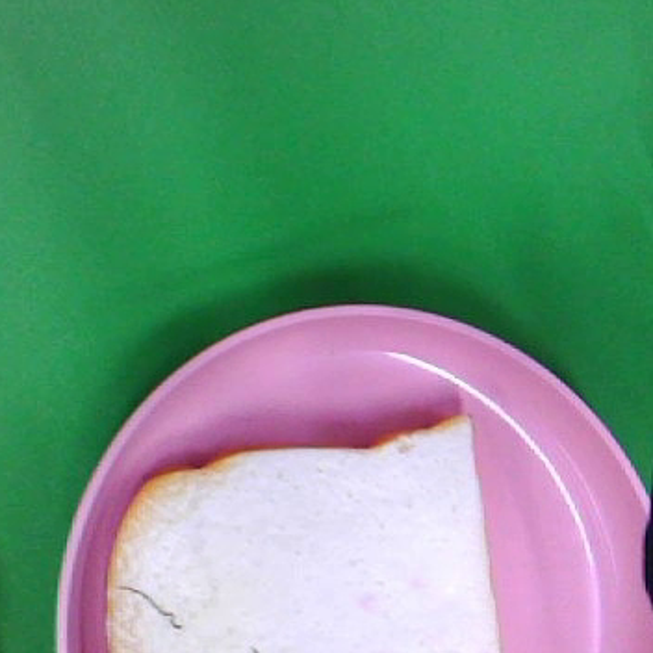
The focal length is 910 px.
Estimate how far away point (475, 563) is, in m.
0.317
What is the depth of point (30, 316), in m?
0.341
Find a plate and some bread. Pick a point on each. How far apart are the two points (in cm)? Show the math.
Plate: at (344, 375), depth ≈ 33.8 cm
Bread: at (301, 609), depth ≈ 30.9 cm
Difference in the image plane ≈ 7.7 cm
Depth difference = 33.8 - 30.9 = 2.9 cm
Total distance = sqrt(difference in the image plane^2 + depth difference^2) = sqrt(7.7^2 + 2.9^2) = 8.2 cm
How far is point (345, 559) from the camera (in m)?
0.313
